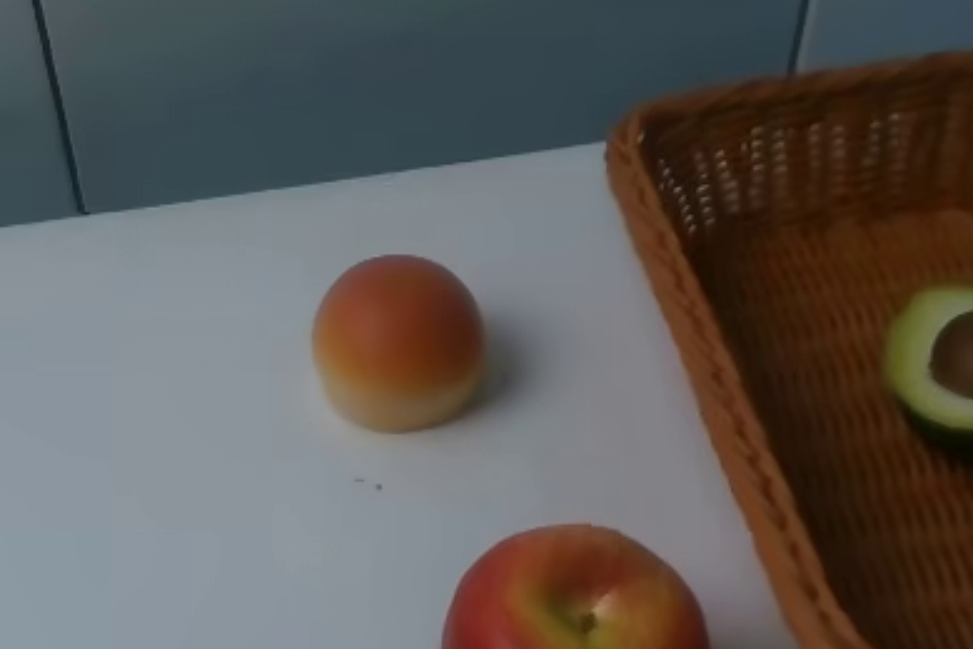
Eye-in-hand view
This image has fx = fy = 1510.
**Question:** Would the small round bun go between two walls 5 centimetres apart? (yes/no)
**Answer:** no

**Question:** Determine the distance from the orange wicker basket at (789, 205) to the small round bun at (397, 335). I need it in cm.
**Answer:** ~18.9 centimetres

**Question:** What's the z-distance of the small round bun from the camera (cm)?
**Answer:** ~56.6 centimetres

